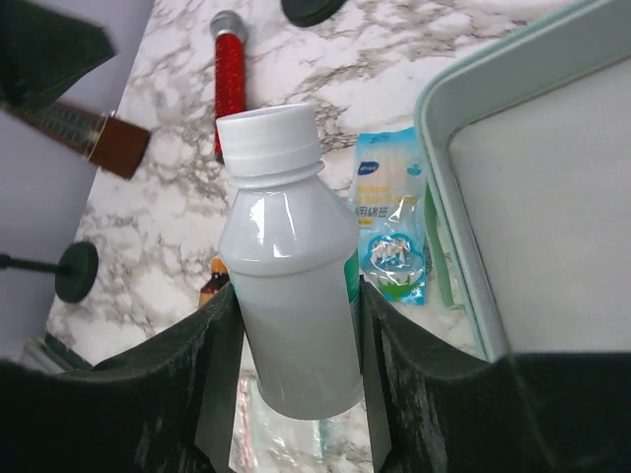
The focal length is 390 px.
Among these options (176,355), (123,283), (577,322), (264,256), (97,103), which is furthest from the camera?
(97,103)

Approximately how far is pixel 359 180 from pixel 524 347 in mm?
210

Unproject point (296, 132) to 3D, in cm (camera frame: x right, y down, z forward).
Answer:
(-0.6, -2.8, 10.3)

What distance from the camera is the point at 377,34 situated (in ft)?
1.452

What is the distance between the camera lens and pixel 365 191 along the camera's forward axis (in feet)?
1.269

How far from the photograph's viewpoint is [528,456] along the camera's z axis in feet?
0.113

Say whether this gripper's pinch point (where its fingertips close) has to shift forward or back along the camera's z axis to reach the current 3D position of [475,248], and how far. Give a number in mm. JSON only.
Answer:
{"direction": "forward", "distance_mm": 175}

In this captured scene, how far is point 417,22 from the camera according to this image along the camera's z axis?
0.417 meters

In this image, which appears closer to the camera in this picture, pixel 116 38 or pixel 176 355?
pixel 176 355

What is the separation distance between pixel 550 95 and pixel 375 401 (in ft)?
1.077

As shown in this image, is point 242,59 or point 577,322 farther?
point 242,59

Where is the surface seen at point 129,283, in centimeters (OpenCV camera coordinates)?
(-28.7, 6.8, 58.5)

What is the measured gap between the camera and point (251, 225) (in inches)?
4.27

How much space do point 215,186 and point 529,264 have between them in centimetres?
39.3

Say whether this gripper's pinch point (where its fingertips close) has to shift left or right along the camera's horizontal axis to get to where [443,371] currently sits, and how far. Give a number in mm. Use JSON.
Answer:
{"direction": "right", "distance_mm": 27}

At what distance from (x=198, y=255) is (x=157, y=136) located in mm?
248

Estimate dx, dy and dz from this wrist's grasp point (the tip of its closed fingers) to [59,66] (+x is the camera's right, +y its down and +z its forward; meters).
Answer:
(-0.132, -0.111, 0.054)

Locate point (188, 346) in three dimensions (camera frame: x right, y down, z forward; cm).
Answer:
(-2.9, 2.4, 8.5)

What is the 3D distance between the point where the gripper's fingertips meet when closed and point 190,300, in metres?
0.396

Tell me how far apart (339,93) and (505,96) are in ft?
0.626

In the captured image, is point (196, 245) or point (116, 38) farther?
point (116, 38)

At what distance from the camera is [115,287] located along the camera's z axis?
0.602 meters

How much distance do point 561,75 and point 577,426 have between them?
36.3 cm

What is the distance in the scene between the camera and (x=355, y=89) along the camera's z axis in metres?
0.441

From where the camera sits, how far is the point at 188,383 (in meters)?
0.079

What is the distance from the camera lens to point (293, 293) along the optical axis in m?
0.112

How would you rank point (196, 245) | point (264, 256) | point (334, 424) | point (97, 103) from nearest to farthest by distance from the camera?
point (264, 256) → point (334, 424) → point (196, 245) → point (97, 103)
